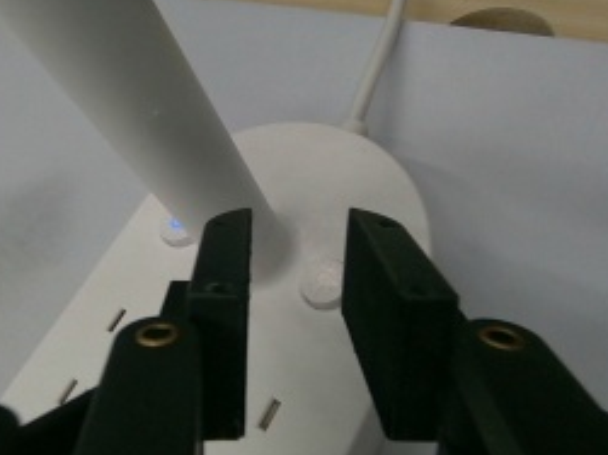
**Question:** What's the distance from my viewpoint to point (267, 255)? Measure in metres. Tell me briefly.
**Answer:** Point (267, 255) appears at a camera distance of 0.141 metres.

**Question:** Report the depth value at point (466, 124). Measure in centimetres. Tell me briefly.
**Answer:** Measured from the camera, point (466, 124) is 19.3 centimetres away.

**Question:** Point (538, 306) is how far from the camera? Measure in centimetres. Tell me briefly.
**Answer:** From where the picture was taken, point (538, 306) is about 15.6 centimetres away.

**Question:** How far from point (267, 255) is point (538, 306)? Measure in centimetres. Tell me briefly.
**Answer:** The 3D distance between point (538, 306) and point (267, 255) comes to 7.8 centimetres.

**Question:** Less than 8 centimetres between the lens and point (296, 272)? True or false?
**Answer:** False

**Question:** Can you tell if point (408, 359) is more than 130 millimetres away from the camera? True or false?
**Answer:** False

